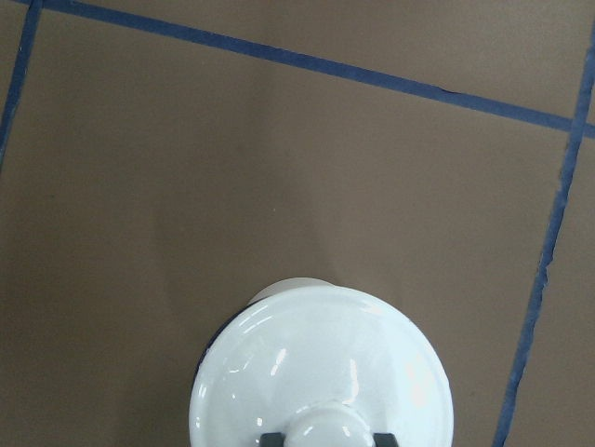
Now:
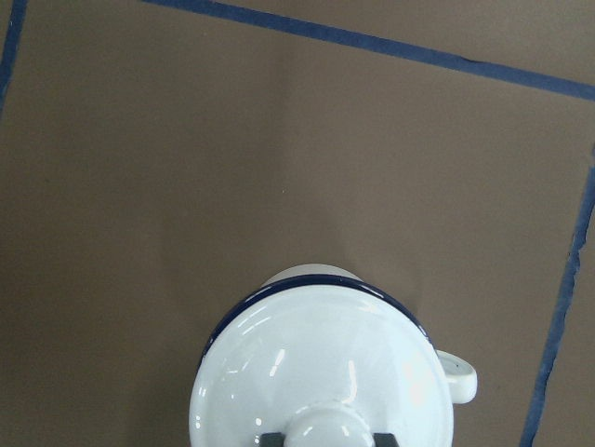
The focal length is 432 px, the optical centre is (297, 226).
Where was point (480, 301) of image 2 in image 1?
[455, 313]
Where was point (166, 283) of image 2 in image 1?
[163, 294]
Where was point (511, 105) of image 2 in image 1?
[485, 133]
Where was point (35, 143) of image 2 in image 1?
[41, 161]
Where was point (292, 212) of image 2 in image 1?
[282, 229]
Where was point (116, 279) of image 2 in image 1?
[116, 290]
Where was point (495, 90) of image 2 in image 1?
[470, 119]
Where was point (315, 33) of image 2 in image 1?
[305, 64]
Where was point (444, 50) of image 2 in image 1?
[424, 82]
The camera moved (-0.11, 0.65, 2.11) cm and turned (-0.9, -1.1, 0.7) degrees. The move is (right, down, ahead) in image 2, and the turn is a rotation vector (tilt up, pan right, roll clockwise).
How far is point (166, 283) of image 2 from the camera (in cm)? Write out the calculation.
Match in image 1: (163, 294)
Lens distortion: small
Corrected for the turn = (163, 294) rotated by (0.9, 1.1, -0.7) degrees = (173, 288)
Shift in x = 173 - 166 = 7 px, too small to triangulate
Depth by eye: about 28.6 cm
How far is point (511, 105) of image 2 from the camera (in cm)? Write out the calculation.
Match in image 1: (485, 133)
Lens distortion: small
Corrected for the turn = (485, 133) rotated by (0.9, 1.1, -0.7) degrees = (494, 123)
Shift in y = 123 - 105 = 18 px
Pixels from centre = 123 - 226 = -103 px
Depth = (focal length * move down - pixels from centre * move ahead) / shift = (432 * 0.65 - (-103) * 2.11) / 18 = (280.8 - (-217.33)) / 18 = 498.13 / 18 = 27.7 cm
